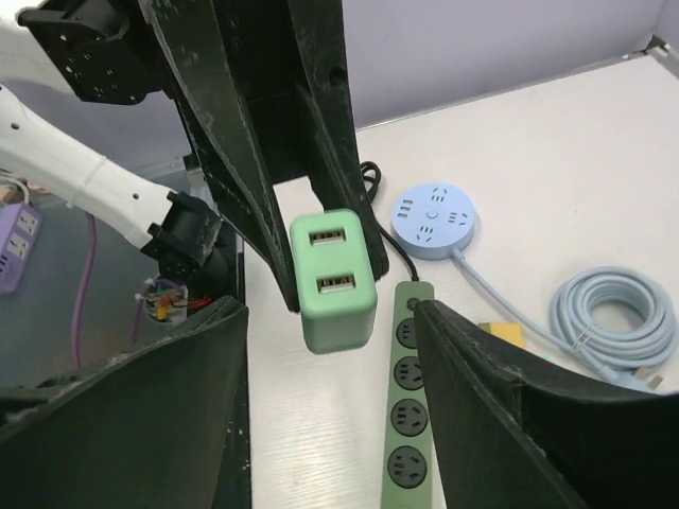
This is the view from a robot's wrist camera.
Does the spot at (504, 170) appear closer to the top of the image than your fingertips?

Yes.

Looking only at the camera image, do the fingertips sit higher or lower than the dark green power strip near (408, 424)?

The fingertips are higher in the camera image.

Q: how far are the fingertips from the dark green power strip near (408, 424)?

I'd put it at 309 mm.

